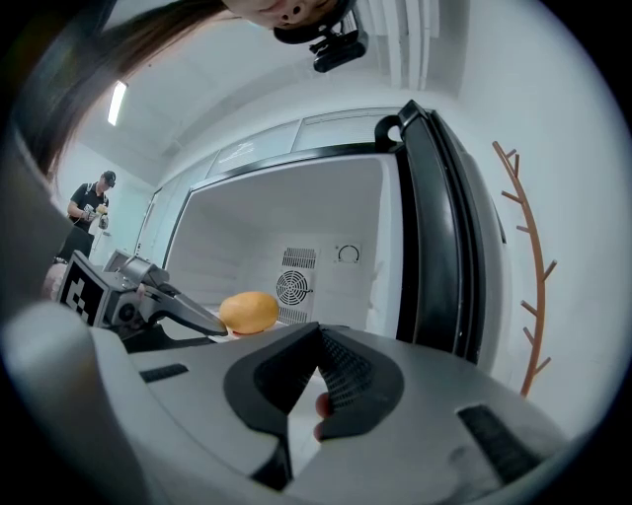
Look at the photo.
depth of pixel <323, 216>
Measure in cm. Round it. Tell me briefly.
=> Looking through the camera, pixel <323, 216> is about 27 cm away.
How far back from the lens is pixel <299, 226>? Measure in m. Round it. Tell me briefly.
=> In this image, the depth of pixel <299, 226> is roughly 0.33 m.
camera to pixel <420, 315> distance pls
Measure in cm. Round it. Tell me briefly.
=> Pixel <420, 315> appears at a camera distance of 7 cm.
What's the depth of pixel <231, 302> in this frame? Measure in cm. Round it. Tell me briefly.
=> Along the camera's viewing axis, pixel <231, 302> is 16 cm out.
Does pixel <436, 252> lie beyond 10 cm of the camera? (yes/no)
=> No.
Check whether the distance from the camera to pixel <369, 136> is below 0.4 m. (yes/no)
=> No.
